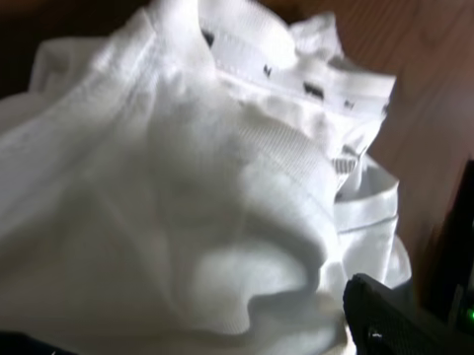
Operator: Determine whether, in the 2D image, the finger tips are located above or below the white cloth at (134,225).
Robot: Below.
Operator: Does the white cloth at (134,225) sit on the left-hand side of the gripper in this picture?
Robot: Yep.
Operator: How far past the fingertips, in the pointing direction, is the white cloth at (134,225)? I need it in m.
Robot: 0.01
